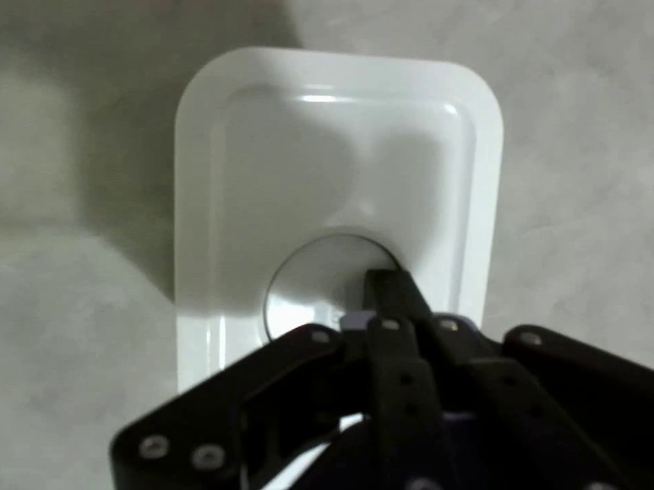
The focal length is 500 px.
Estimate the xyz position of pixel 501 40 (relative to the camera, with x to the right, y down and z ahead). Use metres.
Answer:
(0.114, -0.134, 0.334)

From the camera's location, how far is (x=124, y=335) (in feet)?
1.021

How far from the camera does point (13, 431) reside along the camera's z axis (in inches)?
12.03

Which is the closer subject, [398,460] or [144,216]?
[398,460]

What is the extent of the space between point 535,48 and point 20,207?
339 mm

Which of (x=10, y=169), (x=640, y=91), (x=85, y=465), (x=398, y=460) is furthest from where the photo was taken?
(x=640, y=91)

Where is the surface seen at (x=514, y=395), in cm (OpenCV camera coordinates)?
(3.5, 2.8, 9.5)

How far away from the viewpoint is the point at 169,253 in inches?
12.08

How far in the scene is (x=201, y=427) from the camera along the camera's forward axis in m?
0.089

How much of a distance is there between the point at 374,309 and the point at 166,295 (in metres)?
0.203

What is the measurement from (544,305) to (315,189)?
0.917 feet

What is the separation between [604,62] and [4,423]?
46.5cm

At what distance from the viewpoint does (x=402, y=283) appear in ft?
0.515

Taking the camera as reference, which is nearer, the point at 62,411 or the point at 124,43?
the point at 124,43

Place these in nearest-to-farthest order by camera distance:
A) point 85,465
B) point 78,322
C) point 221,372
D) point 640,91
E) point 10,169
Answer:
point 221,372, point 10,169, point 78,322, point 85,465, point 640,91

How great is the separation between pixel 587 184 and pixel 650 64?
0.093m

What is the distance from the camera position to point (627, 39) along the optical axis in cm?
36.0

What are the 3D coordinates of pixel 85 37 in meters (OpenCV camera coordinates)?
(-0.132, -0.113, 0.267)

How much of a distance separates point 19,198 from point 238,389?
0.798 feet

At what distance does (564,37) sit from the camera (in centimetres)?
34.6

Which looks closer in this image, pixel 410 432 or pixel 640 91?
pixel 410 432

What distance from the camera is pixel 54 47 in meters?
0.264

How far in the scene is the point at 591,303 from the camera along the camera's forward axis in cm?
41.0
